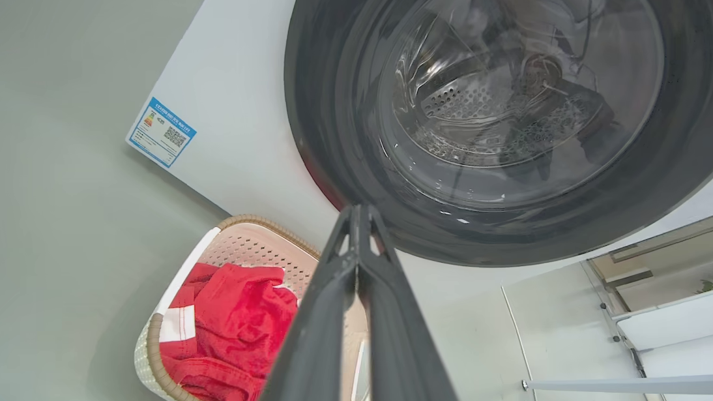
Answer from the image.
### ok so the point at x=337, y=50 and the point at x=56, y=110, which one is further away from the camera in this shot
the point at x=56, y=110

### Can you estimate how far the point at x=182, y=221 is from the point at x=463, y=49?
18.9 in

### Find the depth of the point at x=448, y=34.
13.3 in

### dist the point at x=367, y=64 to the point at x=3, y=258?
18.0 in

